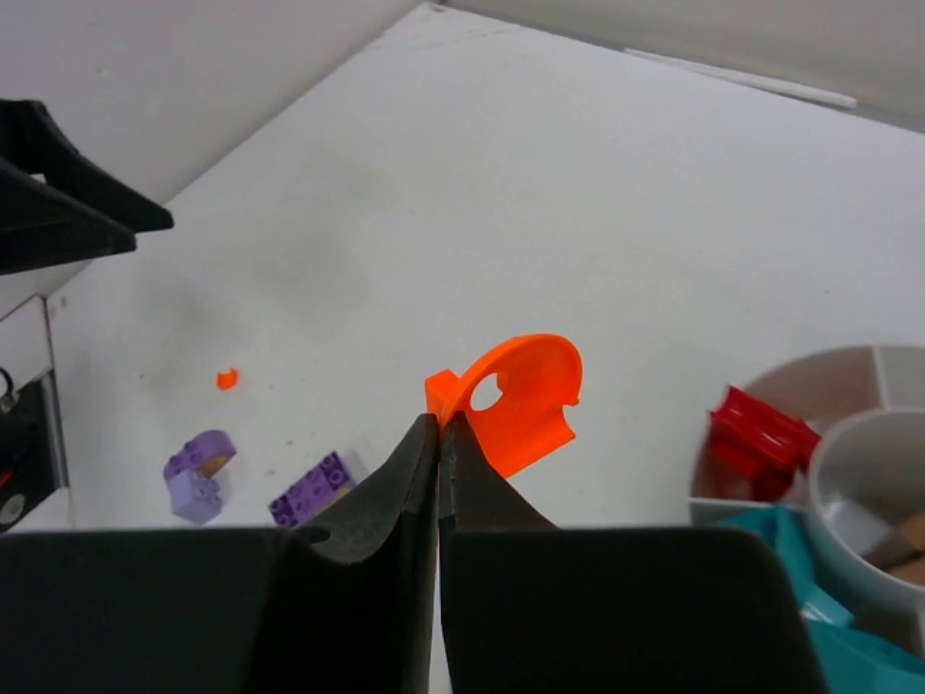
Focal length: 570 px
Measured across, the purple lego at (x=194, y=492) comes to 44mm.
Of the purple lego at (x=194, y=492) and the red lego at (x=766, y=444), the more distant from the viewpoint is the purple lego.
